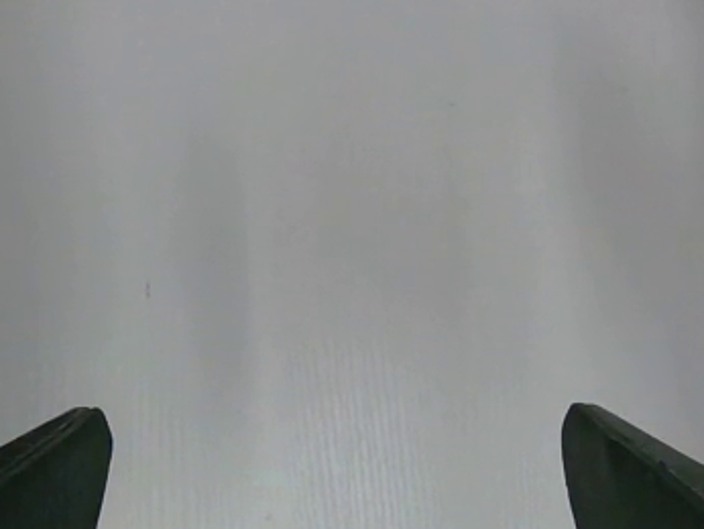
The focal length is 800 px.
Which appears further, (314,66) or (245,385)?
(314,66)

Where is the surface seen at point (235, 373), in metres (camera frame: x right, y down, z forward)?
(-0.054, 0.050, 0.363)

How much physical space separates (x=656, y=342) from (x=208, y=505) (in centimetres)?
27.3

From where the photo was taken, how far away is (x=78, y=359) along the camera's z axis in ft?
1.106

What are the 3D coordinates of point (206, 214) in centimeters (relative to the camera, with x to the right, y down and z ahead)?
(-6.7, -2.3, 36.9)

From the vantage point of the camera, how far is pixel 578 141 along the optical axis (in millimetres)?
460

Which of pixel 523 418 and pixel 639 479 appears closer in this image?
pixel 639 479

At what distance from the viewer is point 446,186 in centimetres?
42.2

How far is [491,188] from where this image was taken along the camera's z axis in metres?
0.432

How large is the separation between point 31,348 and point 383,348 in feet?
0.539

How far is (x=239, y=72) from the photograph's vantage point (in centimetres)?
38.6

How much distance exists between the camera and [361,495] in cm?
37.8

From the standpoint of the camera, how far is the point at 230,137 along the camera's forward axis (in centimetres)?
37.9

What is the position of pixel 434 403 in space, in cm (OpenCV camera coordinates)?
(4.1, 7.1, 40.0)

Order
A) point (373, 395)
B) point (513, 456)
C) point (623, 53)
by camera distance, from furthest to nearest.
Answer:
point (623, 53)
point (513, 456)
point (373, 395)

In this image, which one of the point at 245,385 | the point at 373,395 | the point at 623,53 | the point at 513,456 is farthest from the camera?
the point at 623,53

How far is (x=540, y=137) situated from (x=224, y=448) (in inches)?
9.55

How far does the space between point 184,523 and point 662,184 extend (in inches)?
13.16

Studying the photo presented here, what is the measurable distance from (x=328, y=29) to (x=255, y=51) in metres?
0.042

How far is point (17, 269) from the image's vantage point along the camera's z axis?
1.093 feet

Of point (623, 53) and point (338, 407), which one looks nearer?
point (338, 407)

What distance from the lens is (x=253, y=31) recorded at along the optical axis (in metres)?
0.392

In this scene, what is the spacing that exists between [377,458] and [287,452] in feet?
0.151
